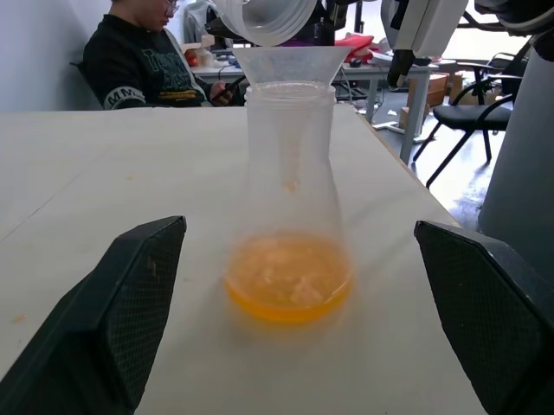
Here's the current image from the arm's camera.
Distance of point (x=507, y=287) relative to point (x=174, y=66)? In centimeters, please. ~124.4 cm.
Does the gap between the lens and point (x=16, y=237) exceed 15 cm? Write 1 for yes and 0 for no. 1
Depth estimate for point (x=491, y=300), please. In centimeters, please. ~6.8 cm.
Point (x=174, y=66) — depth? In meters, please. ~1.138 m.
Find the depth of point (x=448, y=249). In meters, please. ~0.084 m.
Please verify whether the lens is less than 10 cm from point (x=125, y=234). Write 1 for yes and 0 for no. 1
